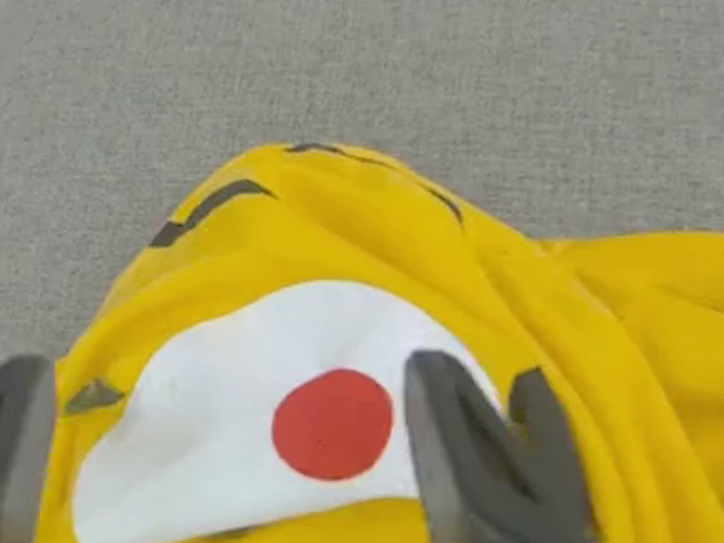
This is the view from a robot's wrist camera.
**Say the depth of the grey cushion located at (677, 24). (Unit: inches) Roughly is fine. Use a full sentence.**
From where the picture was taken, the grey cushion located at (677, 24) is about 10 in away.

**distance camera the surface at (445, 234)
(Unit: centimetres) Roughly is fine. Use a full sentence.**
The distance from the camera to the surface at (445, 234) is 17 cm.

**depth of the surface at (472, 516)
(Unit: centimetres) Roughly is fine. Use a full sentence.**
The surface at (472, 516) sits 9 cm from the camera.

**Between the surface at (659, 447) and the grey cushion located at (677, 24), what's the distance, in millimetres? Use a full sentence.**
The distance from the surface at (659, 447) to the grey cushion located at (677, 24) is 142 mm.

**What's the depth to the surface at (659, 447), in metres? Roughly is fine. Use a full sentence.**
The estimated depth of the surface at (659, 447) from the camera is 0.17 m.

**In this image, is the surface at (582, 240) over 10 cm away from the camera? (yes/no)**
Yes.

